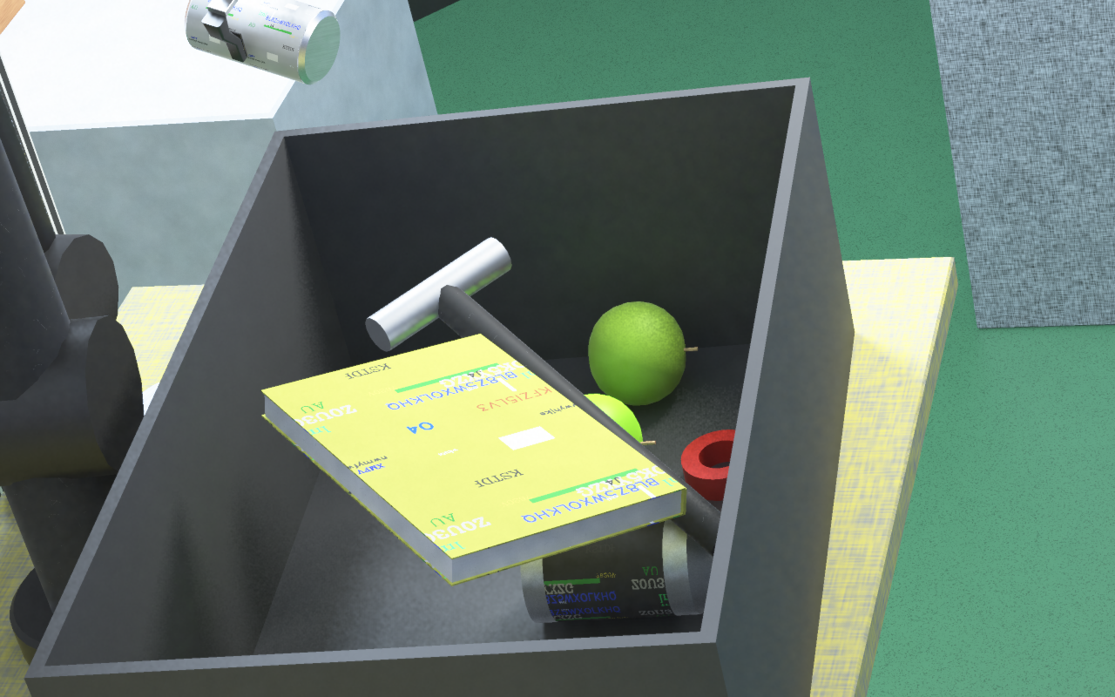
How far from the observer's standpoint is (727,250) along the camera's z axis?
205.1 cm

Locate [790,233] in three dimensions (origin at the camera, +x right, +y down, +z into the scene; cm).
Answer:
(15.3, -7.5, 183.0)

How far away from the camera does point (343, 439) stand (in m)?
1.749

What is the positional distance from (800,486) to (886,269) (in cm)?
39.8

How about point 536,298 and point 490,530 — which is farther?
point 536,298

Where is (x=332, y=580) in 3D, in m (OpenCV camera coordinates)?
(-0.158, 0.163, 1.961)

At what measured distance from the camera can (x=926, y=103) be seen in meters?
4.015

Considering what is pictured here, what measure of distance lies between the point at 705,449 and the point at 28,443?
0.473 meters

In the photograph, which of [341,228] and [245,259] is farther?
[341,228]

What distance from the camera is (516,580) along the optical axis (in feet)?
6.295

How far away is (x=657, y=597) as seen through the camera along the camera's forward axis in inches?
71.53

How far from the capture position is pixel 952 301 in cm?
213.3

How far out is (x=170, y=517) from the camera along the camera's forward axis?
5.862 ft

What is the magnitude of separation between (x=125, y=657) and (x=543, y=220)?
0.524 metres

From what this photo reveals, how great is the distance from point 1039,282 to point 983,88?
11.17 inches

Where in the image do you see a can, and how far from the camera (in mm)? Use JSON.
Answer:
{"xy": [273, 37], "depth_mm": 2371}

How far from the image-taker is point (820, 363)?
6.269 feet

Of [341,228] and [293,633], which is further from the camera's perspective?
[341,228]
